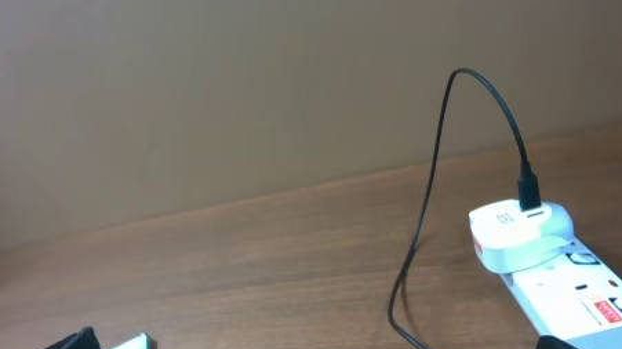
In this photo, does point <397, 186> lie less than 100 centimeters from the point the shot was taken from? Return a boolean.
True
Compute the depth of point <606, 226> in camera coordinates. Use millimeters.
376 millimeters.
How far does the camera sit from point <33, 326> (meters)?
0.558 meters.
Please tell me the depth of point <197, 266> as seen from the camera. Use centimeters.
55.7 centimeters.
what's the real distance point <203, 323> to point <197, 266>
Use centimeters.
12.4 centimeters.
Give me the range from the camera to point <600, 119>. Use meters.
0.547 meters.
